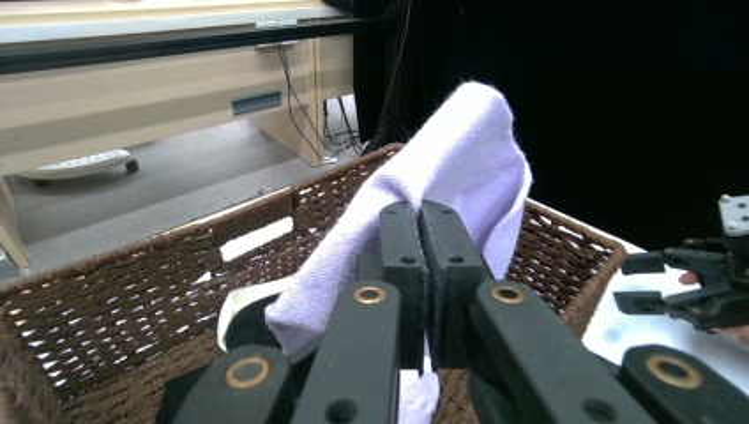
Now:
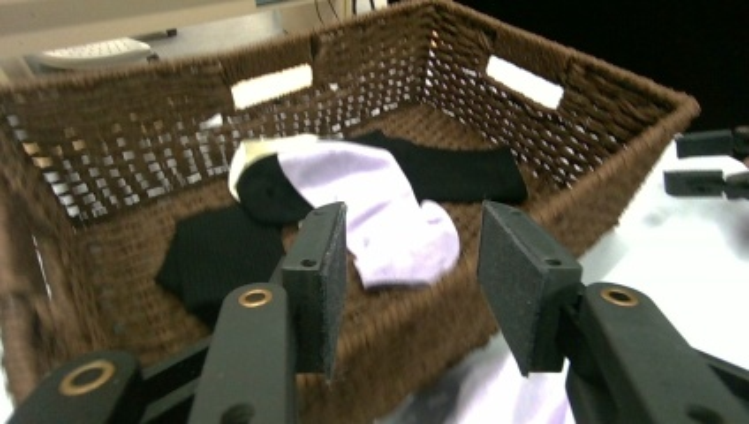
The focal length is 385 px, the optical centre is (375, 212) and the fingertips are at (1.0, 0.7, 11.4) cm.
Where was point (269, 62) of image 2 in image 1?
[254, 221]
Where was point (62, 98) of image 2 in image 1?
[65, 284]
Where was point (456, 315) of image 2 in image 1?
out of view
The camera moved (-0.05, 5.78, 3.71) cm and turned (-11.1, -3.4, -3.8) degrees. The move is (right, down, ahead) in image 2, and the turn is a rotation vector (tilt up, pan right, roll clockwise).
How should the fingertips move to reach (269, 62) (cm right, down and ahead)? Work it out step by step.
In image 1: (254, 221)
Lens distortion: small
With the camera's turn undone = (254, 221) rotated by (11.1, 3.4, 3.8) degrees = (279, 139)
Parallax in y = 139 - 62 = 77 px
Pixels from centre = 139 - 212 = -73 px
Depth = (focal length · move down - pixels from centre · move ahead) / parallax = (385 · 5.78 - (-73) · 3.71) / 77 = (2225.3 - (-270.83)) / 77 = 2496.13 / 77 = 32.4 cm
Right of the camera = (x - centre x) · depth / focal length = (269 - 375) · 32.4 / 385 = -8.9 cm
Down from the camera = (y - centre y) · depth / focal length = (62 - 212) · 32.4 / 385 = -12.6 cm
Offset = (right, down, depth) - fingertips = (-8.9, -12.6, 32.4) - (1.0, 0.7, 11.4) = (-9.9, -13.3, 21.0) cm
Would closing now pinch that exact spot? no
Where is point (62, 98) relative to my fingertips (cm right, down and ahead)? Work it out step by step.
In image 1: (65, 284)
Lens distortion: small
With the camera's turn undone = (65, 284) rotated by (11.1, 3.4, 3.8) degrees = (103, 188)
Parallax in y = 188 - 98 = 90 px
Pixels from centre = 188 - 212 = -24 px
Depth = (focal length · move down - pixels from centre · move ahead) / parallax = (385 · 5.78 - (-24) · 3.71) / 90 = (2225.3 - (-89.04)) / 90 = 2314.34 / 90 = 25.7 cm
Right of the camera ≈ -21.1 cm
Down from the camera ≈ -7.8 cm
Offset = (right, down, depth) - fingertips = (-21.1, -7.8, 25.7) - (1.0, 0.7, 11.4) = (-22.1, -8.5, 14.3) cm
Would closing now pinch that exact spot? no
